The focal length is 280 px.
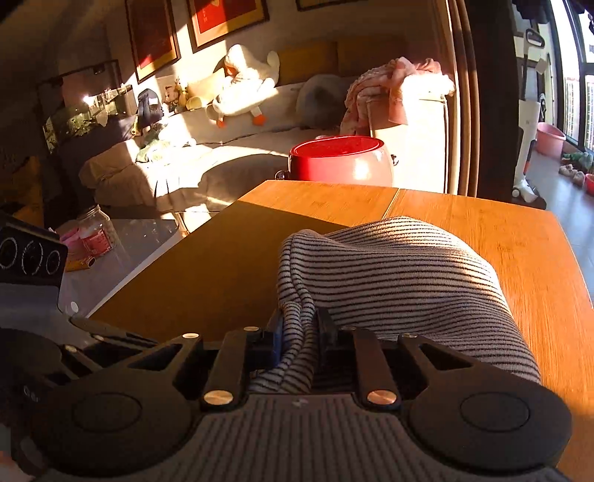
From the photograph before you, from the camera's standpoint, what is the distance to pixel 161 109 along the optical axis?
2028 mm

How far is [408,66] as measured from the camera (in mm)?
629

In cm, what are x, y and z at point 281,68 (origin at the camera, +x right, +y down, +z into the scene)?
(-11.0, -111.3, 142.1)

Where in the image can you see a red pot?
(341, 159)

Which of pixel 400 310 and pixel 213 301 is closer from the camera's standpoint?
pixel 400 310

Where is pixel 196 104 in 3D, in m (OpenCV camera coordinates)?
(-0.768, -1.099, 1.757)

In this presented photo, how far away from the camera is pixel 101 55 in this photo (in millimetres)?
1844

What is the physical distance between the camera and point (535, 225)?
0.28 m

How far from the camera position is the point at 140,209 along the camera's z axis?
1568 millimetres

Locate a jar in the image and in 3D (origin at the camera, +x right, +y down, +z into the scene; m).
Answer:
(97, 233), at (-0.600, -0.053, 0.659)

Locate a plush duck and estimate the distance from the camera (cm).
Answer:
[241,85], 149.2 cm

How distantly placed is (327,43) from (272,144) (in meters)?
0.78

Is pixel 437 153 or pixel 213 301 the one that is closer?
pixel 213 301

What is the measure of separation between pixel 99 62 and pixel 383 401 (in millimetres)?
3503

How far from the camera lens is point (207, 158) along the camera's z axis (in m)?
1.27

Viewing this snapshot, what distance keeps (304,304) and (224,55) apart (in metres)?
2.15

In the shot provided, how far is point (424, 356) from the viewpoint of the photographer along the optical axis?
0.07 meters

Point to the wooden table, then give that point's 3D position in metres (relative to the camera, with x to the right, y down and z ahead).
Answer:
(223,267), at (-0.091, 0.019, 0.321)

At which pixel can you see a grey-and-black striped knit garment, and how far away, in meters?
(408,267), 0.138 meters

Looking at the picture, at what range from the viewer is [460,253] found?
146mm

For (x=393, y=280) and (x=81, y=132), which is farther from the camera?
(x=81, y=132)

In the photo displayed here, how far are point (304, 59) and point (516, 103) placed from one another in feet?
3.86
